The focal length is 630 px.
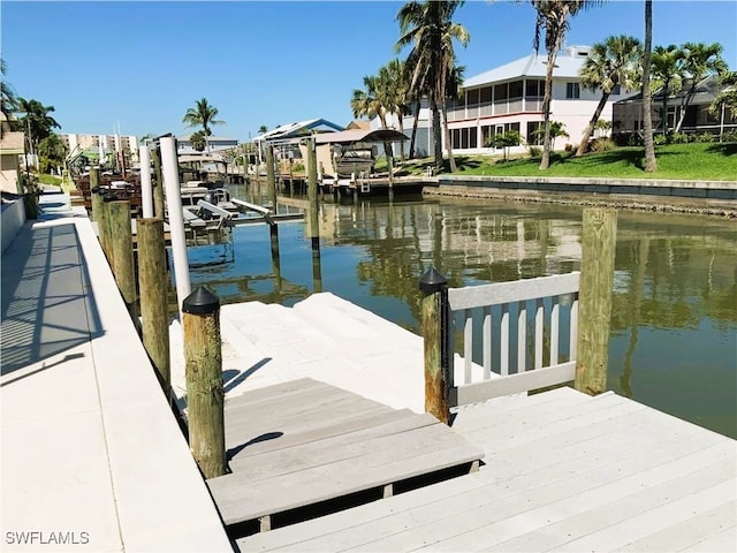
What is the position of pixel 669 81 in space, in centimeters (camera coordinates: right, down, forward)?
(1495, -969, 3133)

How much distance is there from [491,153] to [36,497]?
4074 centimetres

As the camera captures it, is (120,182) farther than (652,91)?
No

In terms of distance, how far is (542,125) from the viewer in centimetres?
3956

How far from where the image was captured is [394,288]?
501 inches

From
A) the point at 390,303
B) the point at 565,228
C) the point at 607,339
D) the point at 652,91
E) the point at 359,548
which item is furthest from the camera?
the point at 652,91

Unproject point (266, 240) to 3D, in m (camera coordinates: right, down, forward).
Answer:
(-3.37, -1.20, 20.88)

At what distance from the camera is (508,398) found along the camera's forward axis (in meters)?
4.77

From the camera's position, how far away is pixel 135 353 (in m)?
5.09

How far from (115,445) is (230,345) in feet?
13.4

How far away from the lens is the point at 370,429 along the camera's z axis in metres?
3.91

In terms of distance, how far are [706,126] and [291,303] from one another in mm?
31672

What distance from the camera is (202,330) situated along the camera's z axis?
3357 millimetres

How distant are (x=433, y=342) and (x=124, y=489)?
1988 mm

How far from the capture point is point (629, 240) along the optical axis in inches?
667

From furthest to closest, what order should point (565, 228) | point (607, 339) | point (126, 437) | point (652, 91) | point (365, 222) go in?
point (652, 91) → point (365, 222) → point (565, 228) → point (607, 339) → point (126, 437)

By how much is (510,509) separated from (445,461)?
435 millimetres

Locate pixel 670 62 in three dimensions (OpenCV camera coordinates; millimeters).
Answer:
(14502, -10248, 30266)

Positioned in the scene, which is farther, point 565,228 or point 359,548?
point 565,228

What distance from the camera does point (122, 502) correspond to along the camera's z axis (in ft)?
9.56

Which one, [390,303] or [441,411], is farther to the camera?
[390,303]

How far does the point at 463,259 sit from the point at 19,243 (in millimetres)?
9816

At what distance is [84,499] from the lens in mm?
2975
